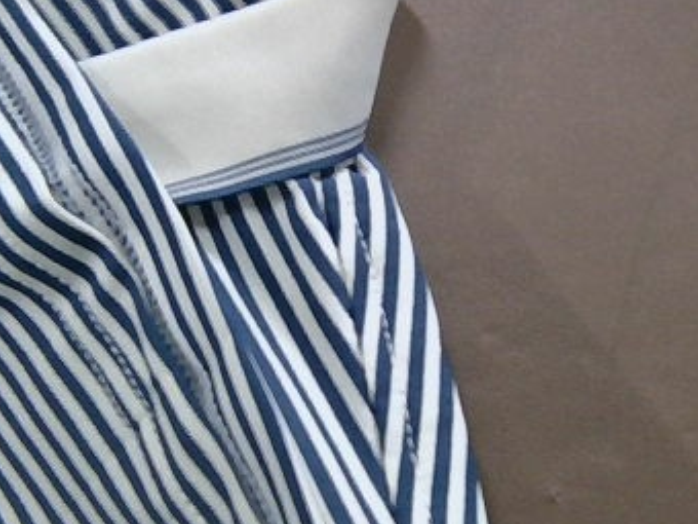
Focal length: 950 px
- Estimate the distance that separates the spot at pixel (54, 315) and the spot at pixel (413, 91). Use cm. Reply in plain English.
- Looks like 9.3 cm.
- Between the spot at pixel (233, 227) and the spot at pixel (243, 348), what's the distance? Use cm. Reply in plain English.
- Somewhere around 3.1 cm.
- How far apart are the spot at pixel (276, 194) and the spot at pixel (298, 81) in real space, point to point? Use cm. Reply in plain English.
- roughly 2.5 cm
- For this image, determine the depth of the spot at pixel (243, 348). Use cm. Reply in plain English.
- 19.0 cm from the camera.
- What distance is the spot at pixel (298, 81) from the camera at? Use cm. Reply in plain English.
- It's roughly 20.9 cm from the lens.
- What's the depth to the spot at pixel (54, 315)? Use cm. Reply in plain English.
- Close to 21.0 cm.
- What depth does the camera see the spot at pixel (243, 432) at? Use cm. Reply in plain English.
- 19.1 cm or so.
- What depth would a depth sensor at the camera report for the spot at pixel (276, 194)? Use cm. Reply in plain English.
- It's roughly 20.8 cm from the lens.
